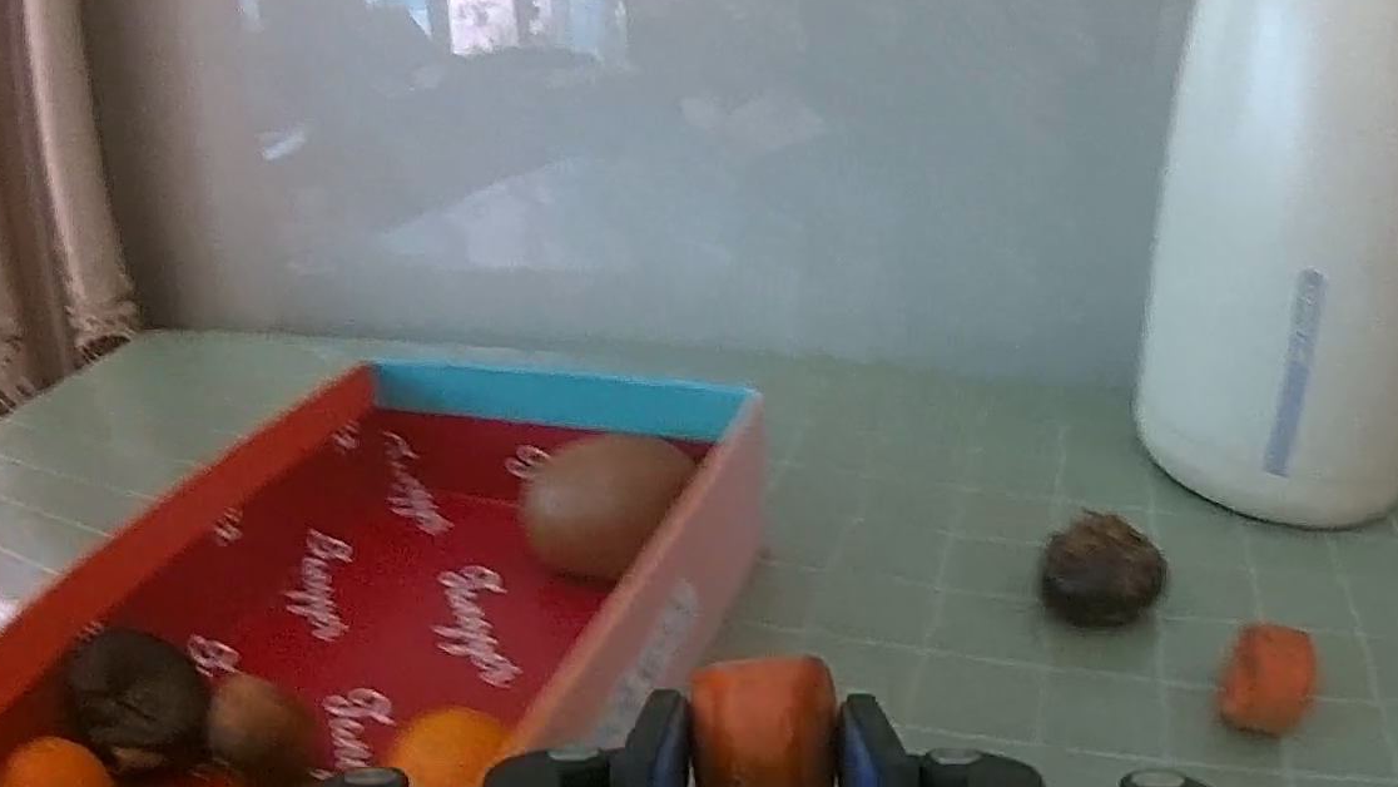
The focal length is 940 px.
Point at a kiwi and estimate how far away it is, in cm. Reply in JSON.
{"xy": [604, 503], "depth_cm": 29.3}
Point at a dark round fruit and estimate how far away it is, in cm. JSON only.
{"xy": [130, 697], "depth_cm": 21.7}
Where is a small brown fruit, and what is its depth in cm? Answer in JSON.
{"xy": [259, 732], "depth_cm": 21.4}
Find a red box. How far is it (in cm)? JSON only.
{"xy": [194, 521], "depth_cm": 26.9}
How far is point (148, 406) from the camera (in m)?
0.479
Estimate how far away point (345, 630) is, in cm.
29.0
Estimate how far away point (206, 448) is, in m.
0.423
